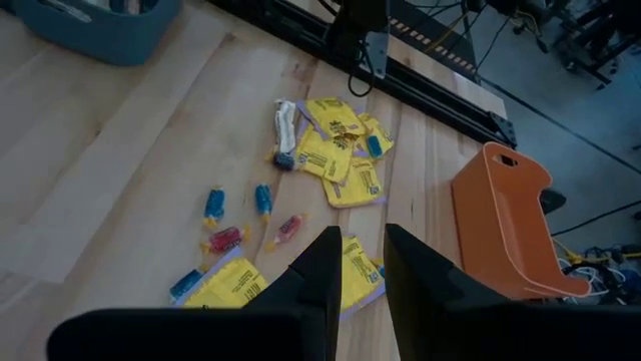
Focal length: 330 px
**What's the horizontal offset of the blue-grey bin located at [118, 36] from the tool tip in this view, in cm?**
Left: 21.7 cm.

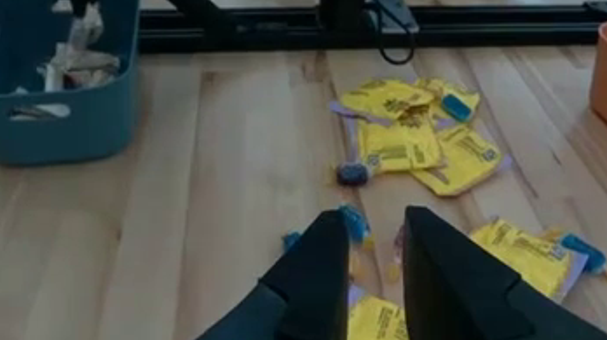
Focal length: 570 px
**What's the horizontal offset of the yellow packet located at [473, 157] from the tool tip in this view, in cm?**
Right: 13.2 cm.

